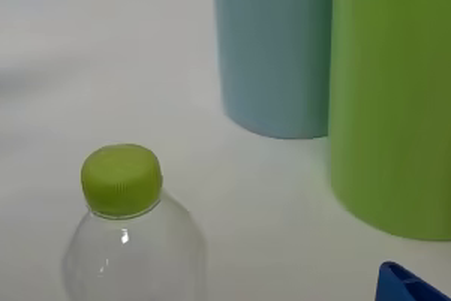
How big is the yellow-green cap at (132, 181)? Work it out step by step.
Real size ≈ 3.0 cm
Edge pixels: (81, 181), (161, 181)
Size in the image = 161 - 81 = 80 px
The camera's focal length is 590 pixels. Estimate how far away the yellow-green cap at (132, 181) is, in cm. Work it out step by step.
Distance = focal length · real size / size in the image = 590 · 3.0 / 80 = 22.1 cm
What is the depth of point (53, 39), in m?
0.815
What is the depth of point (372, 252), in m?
0.440
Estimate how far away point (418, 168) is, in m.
0.410
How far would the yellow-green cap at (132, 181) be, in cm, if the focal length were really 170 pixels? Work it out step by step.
Distance = focal length · real size / size in the image = 170 · 3.0 / 80 = 6.4 cm
